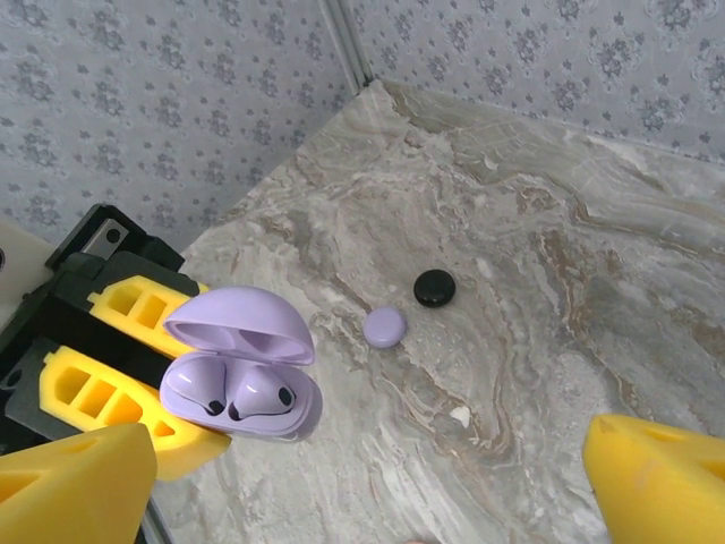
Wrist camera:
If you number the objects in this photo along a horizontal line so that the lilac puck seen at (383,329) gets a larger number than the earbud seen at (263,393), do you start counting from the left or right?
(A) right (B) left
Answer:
B
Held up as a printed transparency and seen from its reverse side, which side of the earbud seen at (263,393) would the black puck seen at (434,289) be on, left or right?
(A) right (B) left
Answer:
B
